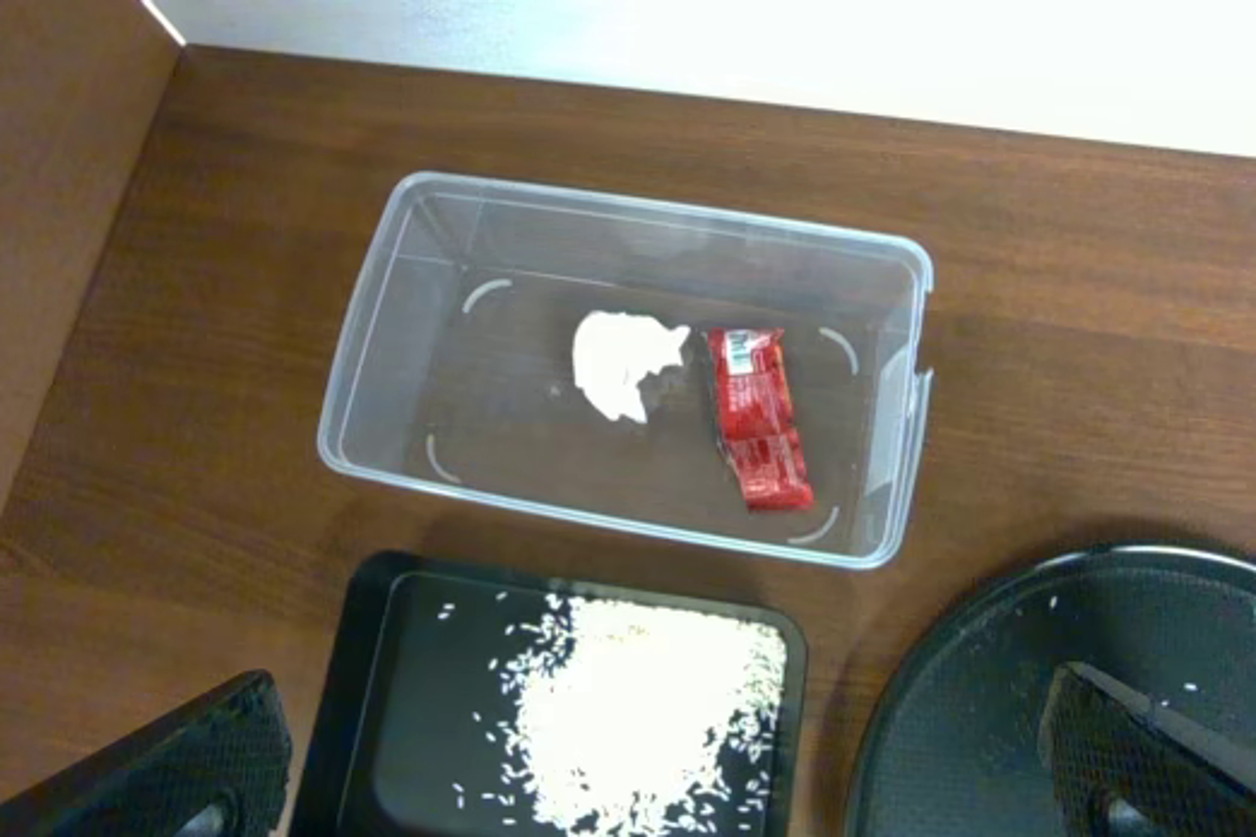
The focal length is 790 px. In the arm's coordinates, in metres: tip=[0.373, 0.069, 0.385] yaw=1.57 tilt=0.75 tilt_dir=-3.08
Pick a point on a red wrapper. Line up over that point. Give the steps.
Red wrapper: at (761, 446)
Going straight down, the gripper lands at: (706, 675)
Gap right in the picture ≈ 0.035 m
Gap up in the picture ≈ 0.140 m
Picture right, in the arm's axes = (cos(yaw), sin(yaw)) = (cos(1.57), sin(1.57)) = (0.001, 1.000)
Picture up, in the arm's axes = (-sin(yaw), cos(yaw)) = (-1.000, 0.001)
Move = gap right * picture right + gap up * picture up = 0.035 * (0.001, 1.000) + 0.140 * (-1.000, 0.001) = (-0.140, 0.035) m
New position = tip + move = (0.373, 0.069) + (-0.140, 0.035) = (0.233, 0.104) m
Length of the move = sqrt((-0.140)^2 + 0.035^2) = 0.144 m
Lined up before moving (within 0.02 m)? 0.144 >= 0.02, so no
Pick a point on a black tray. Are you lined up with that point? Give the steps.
Black tray: at (376, 816)
Going straight down, the gripper lands at: (706, 675)
Gap right in the picture ≈ -0.195 m
Gap up in the picture ≈ -0.083 m
Picture right, in the arm's axes = (cos(yaw), sin(yaw)) = (cos(1.57), sin(1.57)) = (0.001, 1.000)
Picture up, in the arm's axes = (-sin(yaw), cos(yaw)) = (-1.000, 0.001)
Move = gap right * picture right + gap up * picture up = -0.195 * (0.001, 1.000) + (-0.083) * (-1.000, 0.001) = (0.083, -0.195) m
New position = tip + move = (0.373, 0.069) + (0.083, -0.195) = (0.456, -0.126) m
Length of the move = sqrt(0.083^2 + (-0.195)^2) = 0.212 m
Lined up (within 0.02 m)? 0.212 >= 0.02, so no
